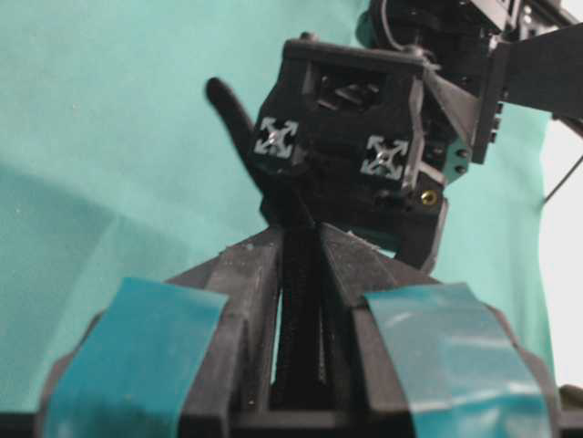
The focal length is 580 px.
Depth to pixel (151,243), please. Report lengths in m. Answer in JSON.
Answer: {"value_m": 0.320}
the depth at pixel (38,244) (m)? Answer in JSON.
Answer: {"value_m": 0.288}
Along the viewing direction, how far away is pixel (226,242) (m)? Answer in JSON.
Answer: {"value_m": 0.346}
